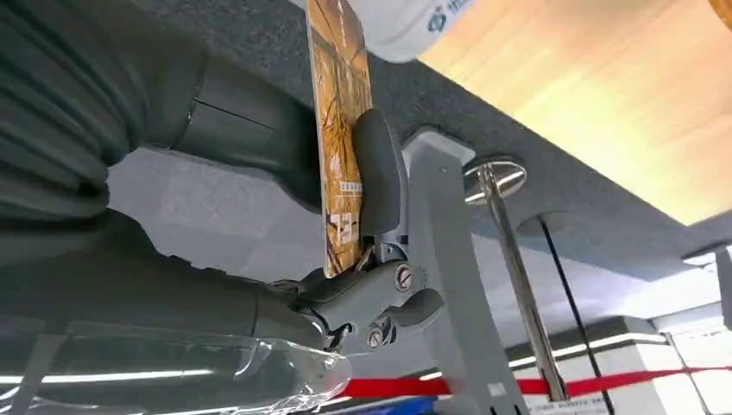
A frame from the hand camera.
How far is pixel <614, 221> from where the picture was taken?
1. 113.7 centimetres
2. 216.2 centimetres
2

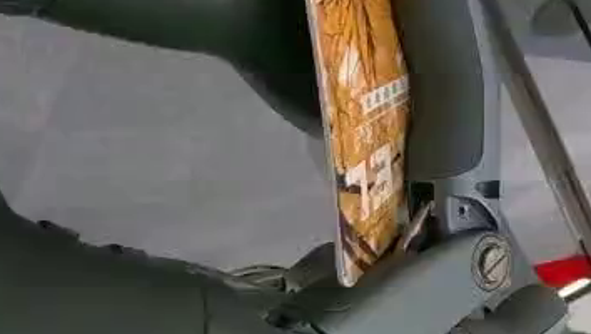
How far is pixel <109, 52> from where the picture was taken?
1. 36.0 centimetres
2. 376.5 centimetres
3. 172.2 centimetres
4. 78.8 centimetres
3

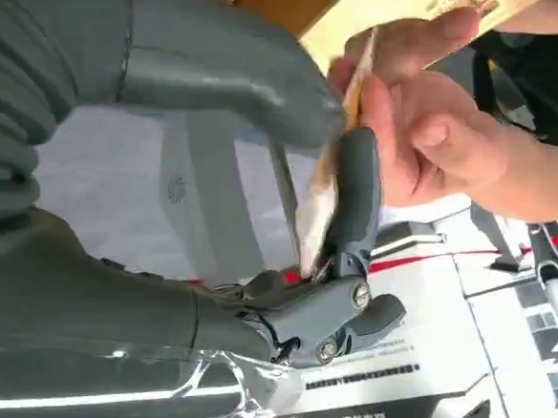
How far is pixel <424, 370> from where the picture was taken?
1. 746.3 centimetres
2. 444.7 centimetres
2

